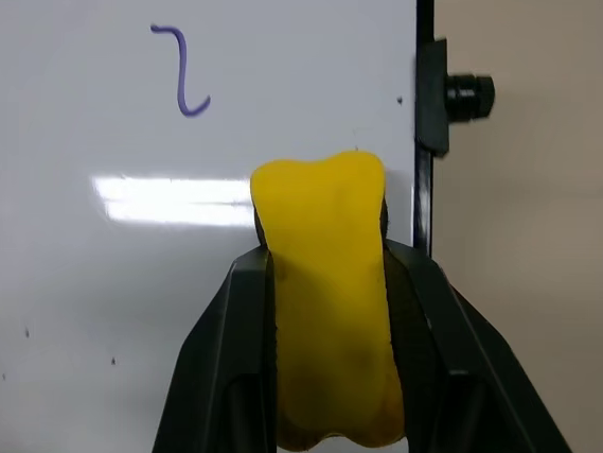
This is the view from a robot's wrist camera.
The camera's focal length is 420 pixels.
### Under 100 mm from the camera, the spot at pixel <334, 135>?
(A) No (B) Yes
(A) No

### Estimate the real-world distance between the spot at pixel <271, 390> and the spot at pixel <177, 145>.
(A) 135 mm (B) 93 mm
(B) 93 mm

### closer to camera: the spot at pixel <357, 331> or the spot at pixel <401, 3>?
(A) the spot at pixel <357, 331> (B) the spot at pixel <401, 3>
(A) the spot at pixel <357, 331>

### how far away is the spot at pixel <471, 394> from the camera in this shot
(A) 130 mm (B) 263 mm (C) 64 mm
(C) 64 mm

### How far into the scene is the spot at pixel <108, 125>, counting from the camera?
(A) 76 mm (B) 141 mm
(B) 141 mm

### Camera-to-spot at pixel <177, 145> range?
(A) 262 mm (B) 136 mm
(B) 136 mm

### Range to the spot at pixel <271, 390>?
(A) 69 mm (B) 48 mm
(A) 69 mm

